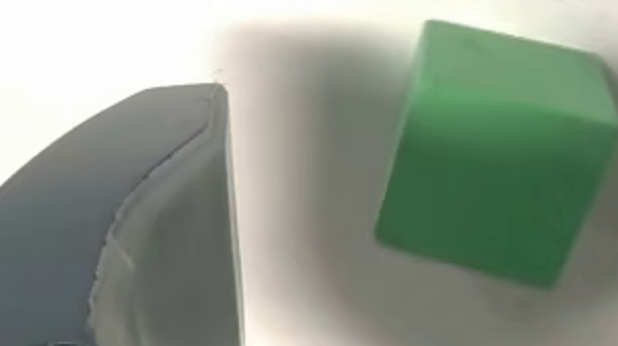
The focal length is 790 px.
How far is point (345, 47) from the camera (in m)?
0.20
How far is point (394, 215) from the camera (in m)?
0.17
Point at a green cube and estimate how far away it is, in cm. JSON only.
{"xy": [513, 124], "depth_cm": 15.2}
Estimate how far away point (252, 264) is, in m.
0.23
